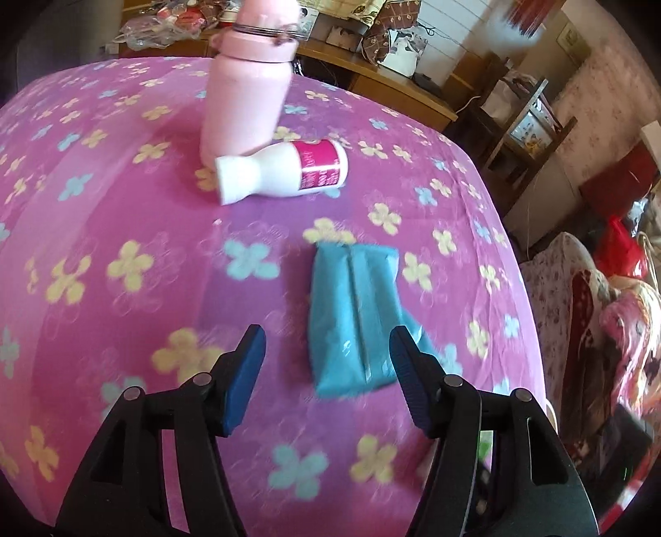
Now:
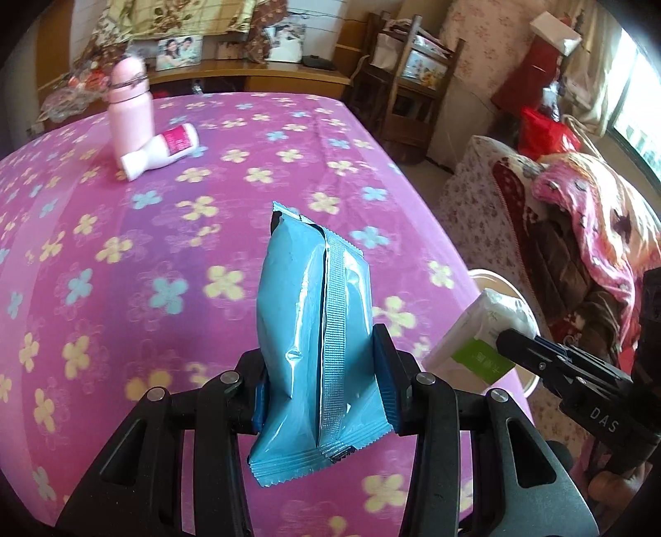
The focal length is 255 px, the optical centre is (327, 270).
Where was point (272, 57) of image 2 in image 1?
[385, 61]
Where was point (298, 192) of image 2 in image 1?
[458, 317]
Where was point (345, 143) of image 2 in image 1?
[487, 232]
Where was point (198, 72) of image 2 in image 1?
[303, 48]
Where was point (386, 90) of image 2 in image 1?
[490, 142]
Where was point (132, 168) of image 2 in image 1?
[230, 184]
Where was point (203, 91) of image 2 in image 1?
[302, 71]
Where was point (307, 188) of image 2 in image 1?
[465, 311]
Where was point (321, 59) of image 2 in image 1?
[432, 82]
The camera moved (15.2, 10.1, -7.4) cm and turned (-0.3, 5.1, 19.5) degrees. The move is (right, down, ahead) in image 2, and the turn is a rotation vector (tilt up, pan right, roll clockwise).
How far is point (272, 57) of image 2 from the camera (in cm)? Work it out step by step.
Same point in image 1: (385, 61)
Lens distortion: too large to triangulate
Depth by eye ≈ 107.2 cm
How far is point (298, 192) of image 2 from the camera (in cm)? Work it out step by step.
Same point in image 1: (458, 317)
Lens distortion: too large to triangulate
Depth by eye ≈ 31.0 cm
